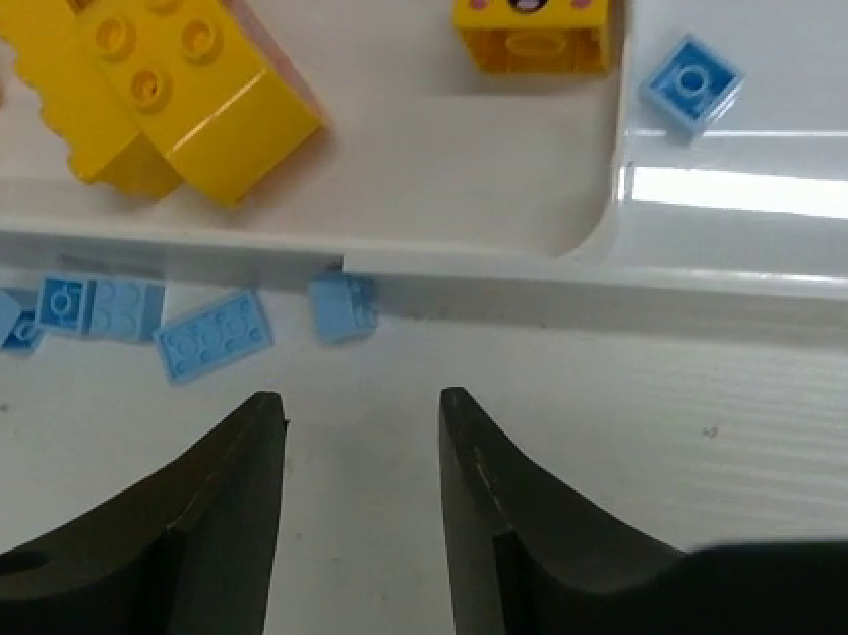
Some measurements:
Operator: To separate the yellow face brick at pixel column 531, row 3 from the small blue lego at pixel column 694, row 88 by inserting the gripper between them, on which side of the yellow face brick at pixel column 531, row 3 does it enter in the image, right or left?
(a) right (b) left
Robot: a
Operator: After a left-right flip of the image, is the small blue lego at pixel column 694, row 88 to the right or left of the small blue brick at pixel column 224, row 332?
(a) right (b) left
Robot: b
Operator: Which is horizontally closer to the left edge of the image, the yellow face brick at pixel column 531, row 3 or the small blue brick at pixel column 224, row 332?
(a) the yellow face brick (b) the small blue brick
Robot: b
